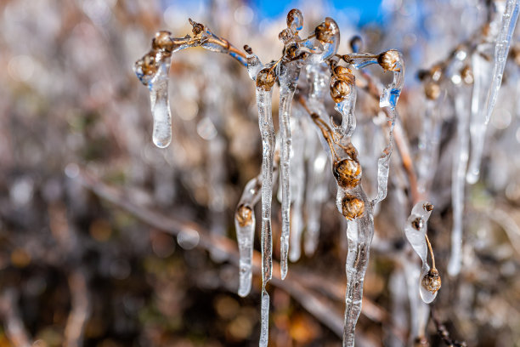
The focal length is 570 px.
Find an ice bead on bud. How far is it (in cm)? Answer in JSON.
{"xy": [422, 249], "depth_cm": 11.9}
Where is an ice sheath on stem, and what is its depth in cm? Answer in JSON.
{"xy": [285, 131], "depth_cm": 11.7}
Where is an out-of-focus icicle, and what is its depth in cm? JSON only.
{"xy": [460, 179], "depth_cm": 16.0}
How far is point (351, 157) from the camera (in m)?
0.112
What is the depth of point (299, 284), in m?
0.192
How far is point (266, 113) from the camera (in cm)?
11.4
